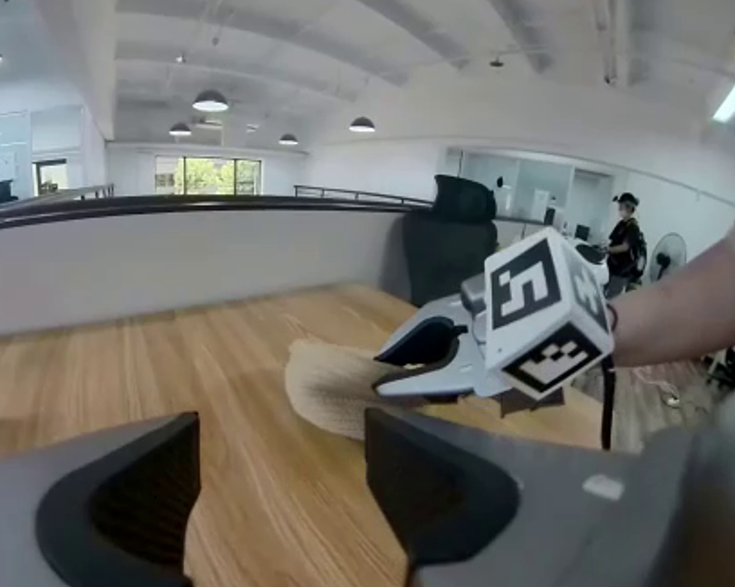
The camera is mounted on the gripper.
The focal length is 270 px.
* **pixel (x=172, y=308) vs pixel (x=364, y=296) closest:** pixel (x=172, y=308)
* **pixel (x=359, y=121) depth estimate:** 4.96 m
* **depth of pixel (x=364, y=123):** 4.96 m
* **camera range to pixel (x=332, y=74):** 4.72 m
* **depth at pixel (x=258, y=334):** 0.53 m
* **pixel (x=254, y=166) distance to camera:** 5.40 m
